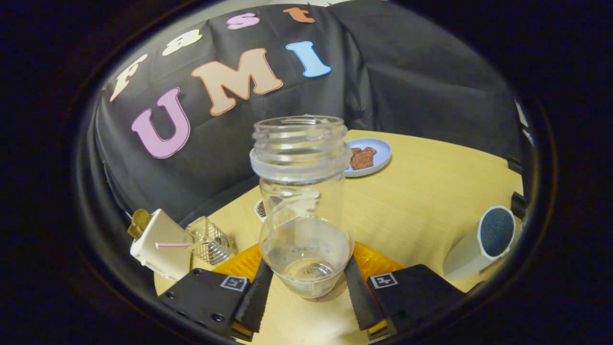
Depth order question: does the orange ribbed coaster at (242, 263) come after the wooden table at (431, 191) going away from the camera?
No.
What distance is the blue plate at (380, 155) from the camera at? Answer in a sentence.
The camera is 16.0 inches from the blue plate at (380, 155).
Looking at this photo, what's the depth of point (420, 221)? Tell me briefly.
Maybe 8.3 inches.
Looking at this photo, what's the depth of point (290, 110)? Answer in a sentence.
Point (290, 110) sits about 23.2 inches away.
